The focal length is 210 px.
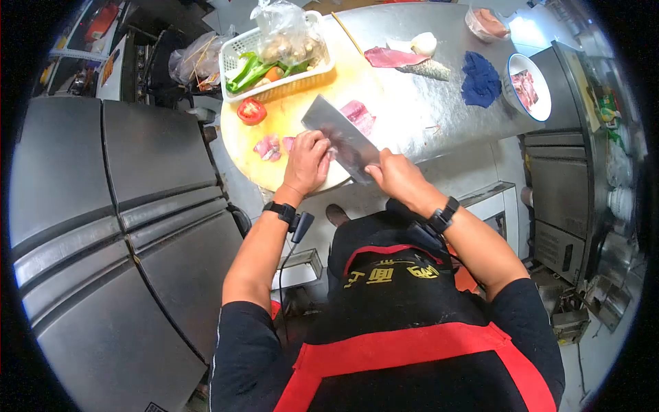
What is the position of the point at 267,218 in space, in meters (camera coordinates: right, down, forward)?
(-0.123, 0.019, 0.391)

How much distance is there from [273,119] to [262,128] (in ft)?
0.12

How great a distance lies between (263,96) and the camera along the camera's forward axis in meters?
0.45

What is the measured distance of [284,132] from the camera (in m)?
0.47

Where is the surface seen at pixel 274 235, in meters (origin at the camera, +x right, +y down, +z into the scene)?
(-0.103, 0.048, 0.368)

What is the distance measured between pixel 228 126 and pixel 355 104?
324 millimetres

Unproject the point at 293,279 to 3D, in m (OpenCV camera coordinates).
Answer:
(-0.238, 0.435, 1.244)

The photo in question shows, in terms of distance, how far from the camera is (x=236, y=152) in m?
0.49

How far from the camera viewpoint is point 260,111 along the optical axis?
440 millimetres

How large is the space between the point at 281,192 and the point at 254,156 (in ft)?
0.44

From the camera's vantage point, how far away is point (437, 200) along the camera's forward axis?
319 millimetres

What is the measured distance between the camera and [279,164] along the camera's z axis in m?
0.48

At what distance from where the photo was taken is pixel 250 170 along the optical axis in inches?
19.43

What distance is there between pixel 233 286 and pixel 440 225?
1.148 ft

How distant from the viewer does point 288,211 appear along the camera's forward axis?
0.41 metres

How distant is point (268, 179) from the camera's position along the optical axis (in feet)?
1.62
